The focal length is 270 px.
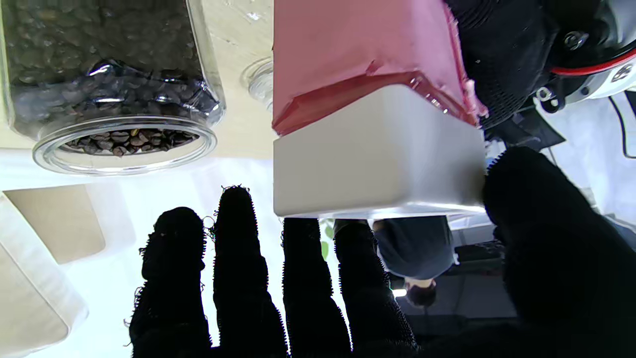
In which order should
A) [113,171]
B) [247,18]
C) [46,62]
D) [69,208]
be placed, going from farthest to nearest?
[69,208]
[247,18]
[113,171]
[46,62]

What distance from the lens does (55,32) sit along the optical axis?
0.402 feet

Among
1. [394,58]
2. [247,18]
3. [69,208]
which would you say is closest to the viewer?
[394,58]

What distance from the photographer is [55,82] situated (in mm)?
122

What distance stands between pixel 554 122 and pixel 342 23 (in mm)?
2916

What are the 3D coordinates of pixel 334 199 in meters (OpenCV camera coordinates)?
(0.006, 0.006, 0.079)

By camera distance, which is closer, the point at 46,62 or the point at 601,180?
the point at 46,62

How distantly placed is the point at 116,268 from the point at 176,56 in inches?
16.50

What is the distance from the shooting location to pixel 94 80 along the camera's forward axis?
125 mm

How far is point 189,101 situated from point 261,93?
0.231 meters

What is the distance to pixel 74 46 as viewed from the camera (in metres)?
0.122

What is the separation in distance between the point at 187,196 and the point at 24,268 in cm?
27.4

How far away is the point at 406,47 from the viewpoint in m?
0.072

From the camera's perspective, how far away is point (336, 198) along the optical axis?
7.9cm

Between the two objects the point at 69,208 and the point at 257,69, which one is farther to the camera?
the point at 69,208

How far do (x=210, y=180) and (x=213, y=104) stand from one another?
526 millimetres

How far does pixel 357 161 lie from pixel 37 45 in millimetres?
157

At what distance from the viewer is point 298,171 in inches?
3.48

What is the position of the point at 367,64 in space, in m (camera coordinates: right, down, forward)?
(0.015, -0.031, 0.074)

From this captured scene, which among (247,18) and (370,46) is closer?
(370,46)

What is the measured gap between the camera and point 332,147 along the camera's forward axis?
0.080 meters

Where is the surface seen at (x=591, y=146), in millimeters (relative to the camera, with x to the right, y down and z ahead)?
(2158, -250, 2074)

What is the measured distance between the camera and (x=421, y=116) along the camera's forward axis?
72mm
